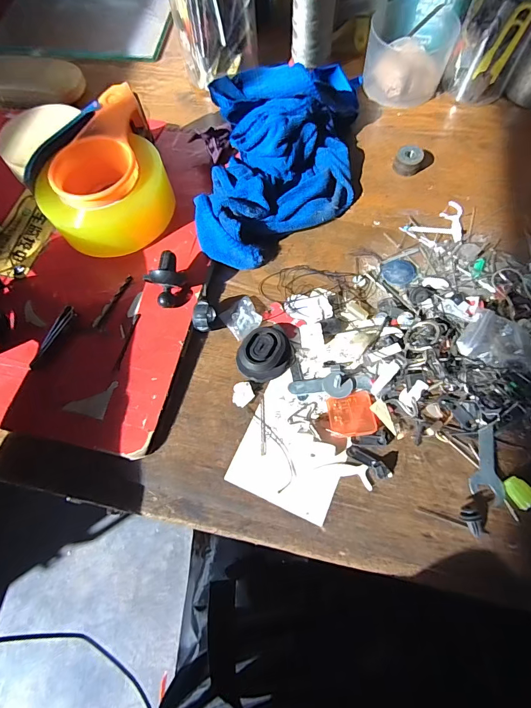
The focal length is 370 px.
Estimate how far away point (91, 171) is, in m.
0.338
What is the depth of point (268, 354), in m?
0.317
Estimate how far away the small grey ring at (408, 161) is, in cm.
41.0
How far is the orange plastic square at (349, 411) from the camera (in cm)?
30.3
